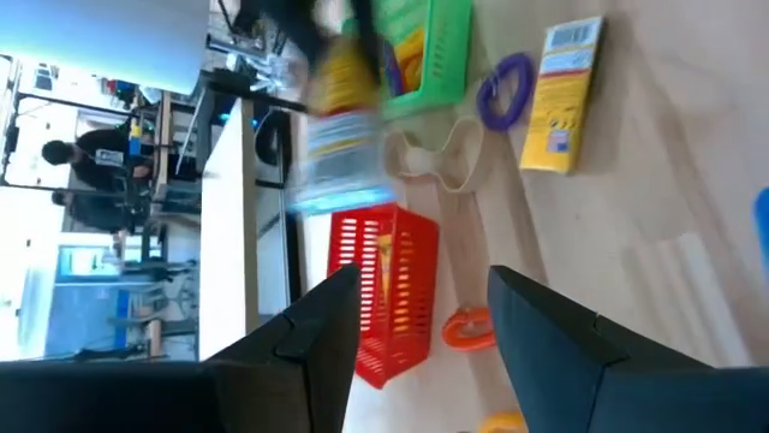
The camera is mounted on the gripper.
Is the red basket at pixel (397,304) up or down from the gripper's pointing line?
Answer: To aim directly at the red basket at pixel (397,304), the end effector must shift, in its own frame, down.
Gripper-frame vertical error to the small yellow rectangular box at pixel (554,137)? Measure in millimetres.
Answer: In the gripper's own frame, the vertical correction needed to align with the small yellow rectangular box at pixel (554,137) is 20 millimetres up.
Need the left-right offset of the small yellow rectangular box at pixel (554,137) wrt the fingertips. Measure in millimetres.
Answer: Roughly 95 millimetres to the right for the small yellow rectangular box at pixel (554,137).
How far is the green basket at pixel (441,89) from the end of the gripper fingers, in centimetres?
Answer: Looks like 24.0 centimetres.
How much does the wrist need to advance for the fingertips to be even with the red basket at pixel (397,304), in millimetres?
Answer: Looks like 177 millimetres.
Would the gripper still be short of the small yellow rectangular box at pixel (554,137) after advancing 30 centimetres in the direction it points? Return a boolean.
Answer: false
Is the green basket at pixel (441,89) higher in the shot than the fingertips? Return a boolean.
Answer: True.
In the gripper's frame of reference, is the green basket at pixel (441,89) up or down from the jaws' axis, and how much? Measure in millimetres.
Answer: The up/down move of the end effector in its own frame that lines it up with the green basket at pixel (441,89) is 47 millimetres up.
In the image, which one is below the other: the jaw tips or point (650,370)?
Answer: Point (650,370) appears below the jaw tips in the image.
